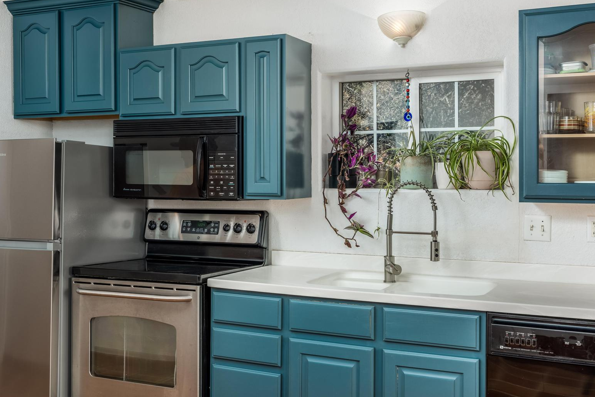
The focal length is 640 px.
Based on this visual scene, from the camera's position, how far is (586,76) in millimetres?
2477

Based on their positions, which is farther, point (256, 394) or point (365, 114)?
point (365, 114)

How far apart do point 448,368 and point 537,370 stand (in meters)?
0.30

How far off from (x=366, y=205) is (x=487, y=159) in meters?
0.62

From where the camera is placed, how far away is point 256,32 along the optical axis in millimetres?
3302

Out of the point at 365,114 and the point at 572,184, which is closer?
the point at 572,184

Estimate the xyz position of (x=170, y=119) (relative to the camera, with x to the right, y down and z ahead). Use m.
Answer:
(-0.62, -0.39, 3.14)

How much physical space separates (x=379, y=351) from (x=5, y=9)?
2730mm

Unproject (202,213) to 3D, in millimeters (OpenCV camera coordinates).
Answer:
(-503, 78, 3418)

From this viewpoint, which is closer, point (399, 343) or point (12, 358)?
point (399, 343)

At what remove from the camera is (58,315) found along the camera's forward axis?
2979 millimetres

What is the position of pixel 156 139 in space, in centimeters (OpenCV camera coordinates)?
(-70, -29, 317)

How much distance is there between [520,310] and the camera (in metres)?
2.27

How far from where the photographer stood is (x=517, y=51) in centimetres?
281

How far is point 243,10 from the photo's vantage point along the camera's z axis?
3332 millimetres

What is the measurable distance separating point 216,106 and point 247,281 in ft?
2.87

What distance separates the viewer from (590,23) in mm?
2461

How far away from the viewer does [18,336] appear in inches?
120

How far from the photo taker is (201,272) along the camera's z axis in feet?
9.45

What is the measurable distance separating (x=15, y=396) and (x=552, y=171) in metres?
2.61

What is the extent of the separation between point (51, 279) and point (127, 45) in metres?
1.24
